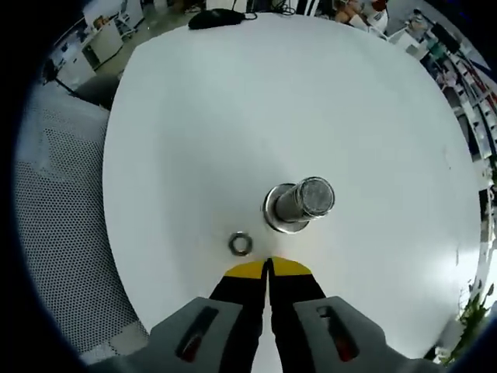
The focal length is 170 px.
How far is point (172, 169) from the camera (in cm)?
13.0
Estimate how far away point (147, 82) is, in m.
0.152
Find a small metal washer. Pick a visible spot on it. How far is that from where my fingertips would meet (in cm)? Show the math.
Where the fingertips would meet: at (273, 254), depth ≈ 12.8 cm
Small metal washer: at (237, 236), depth ≈ 12.2 cm
Ahead = object depth − fingertip depth = 12.2 − 12.8 = -0.6 cm
Right of the fingertips ≈ -2.9 cm
Down from the fingertips ≈ -1.8 cm
Straight-line distance = √(ahead² + right² + down²) = √((-0.6)² + (-2.9)² + (-1.8)²) = 3.5 cm
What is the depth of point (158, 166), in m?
0.130
